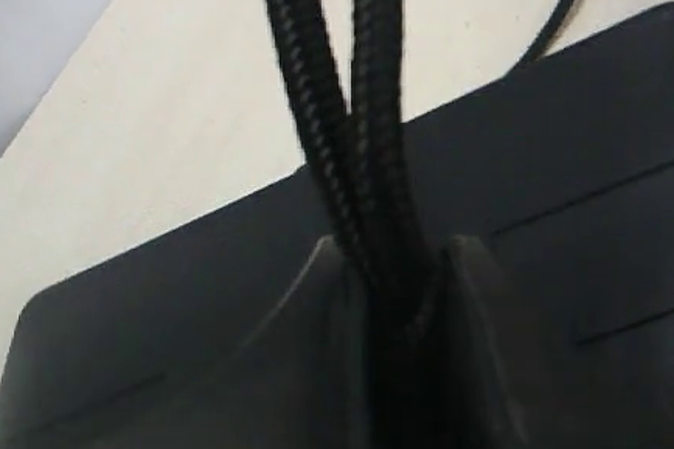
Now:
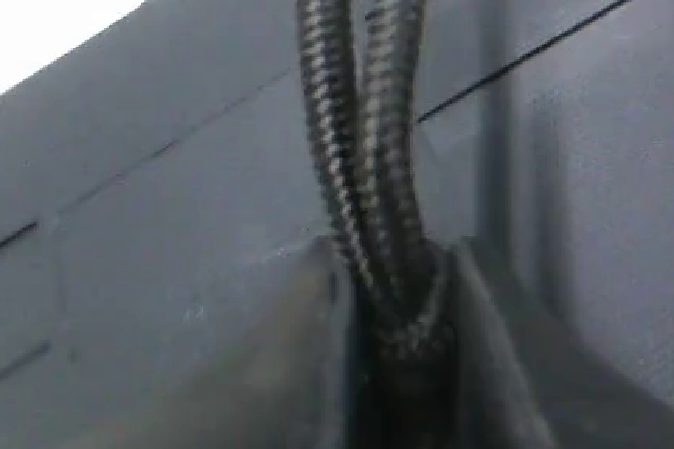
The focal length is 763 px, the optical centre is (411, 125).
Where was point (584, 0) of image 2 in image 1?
out of view
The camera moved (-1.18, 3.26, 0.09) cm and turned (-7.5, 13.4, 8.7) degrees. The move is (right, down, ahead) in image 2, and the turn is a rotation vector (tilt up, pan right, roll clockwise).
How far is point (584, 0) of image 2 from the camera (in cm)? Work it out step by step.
Same point in image 1: out of view, so can't triangulate
Depth by eye ≈ 19.1 cm
